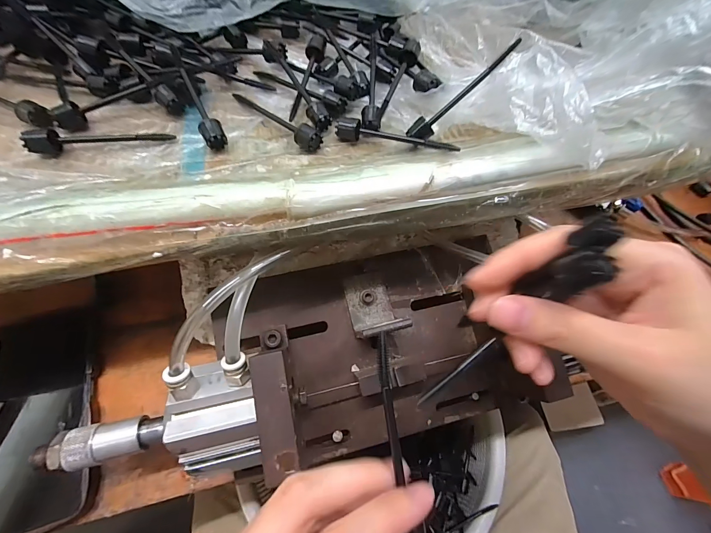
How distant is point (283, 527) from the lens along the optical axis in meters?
0.113

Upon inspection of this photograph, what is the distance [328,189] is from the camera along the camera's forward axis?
7.54 inches

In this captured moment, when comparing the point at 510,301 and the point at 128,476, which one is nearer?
the point at 510,301

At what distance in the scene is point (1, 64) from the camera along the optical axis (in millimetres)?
242

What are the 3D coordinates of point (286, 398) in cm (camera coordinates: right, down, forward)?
(-4.0, 7.6, 18.3)

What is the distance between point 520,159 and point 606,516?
1163 mm

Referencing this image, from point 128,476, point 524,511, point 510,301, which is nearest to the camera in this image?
point 510,301

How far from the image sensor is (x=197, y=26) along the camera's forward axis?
0.692 feet

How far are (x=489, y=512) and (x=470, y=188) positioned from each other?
413 millimetres

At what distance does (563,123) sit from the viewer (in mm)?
182

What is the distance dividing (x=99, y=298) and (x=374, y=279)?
0.856 ft

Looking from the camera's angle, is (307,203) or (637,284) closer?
(637,284)

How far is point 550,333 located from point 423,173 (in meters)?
0.118

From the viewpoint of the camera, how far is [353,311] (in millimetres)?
262

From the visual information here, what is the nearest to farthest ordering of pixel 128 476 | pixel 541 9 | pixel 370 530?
pixel 370 530 < pixel 128 476 < pixel 541 9

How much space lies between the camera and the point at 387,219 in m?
0.206

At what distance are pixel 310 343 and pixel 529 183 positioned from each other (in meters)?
0.199

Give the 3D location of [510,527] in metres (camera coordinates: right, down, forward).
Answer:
(0.185, 0.311, 0.380)

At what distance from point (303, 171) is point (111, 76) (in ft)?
0.547

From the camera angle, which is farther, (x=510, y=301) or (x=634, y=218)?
(x=634, y=218)

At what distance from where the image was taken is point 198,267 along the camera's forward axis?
27.1cm

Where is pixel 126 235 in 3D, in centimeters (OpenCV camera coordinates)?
(-12.9, -1.8, 17.9)

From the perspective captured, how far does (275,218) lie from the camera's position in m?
0.192
